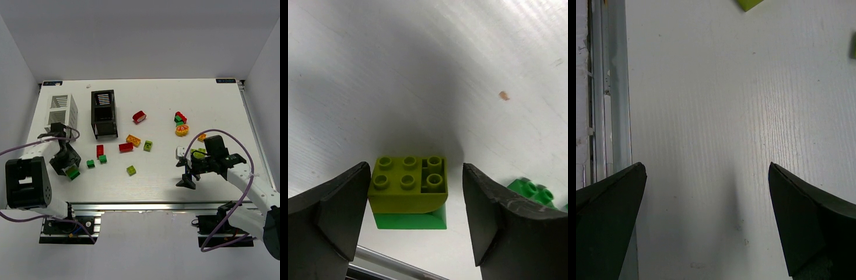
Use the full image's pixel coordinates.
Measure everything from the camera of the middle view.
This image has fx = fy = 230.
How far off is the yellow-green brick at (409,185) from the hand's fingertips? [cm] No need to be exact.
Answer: roughly 2 centimetres
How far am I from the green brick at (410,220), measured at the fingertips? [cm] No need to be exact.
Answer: roughly 3 centimetres
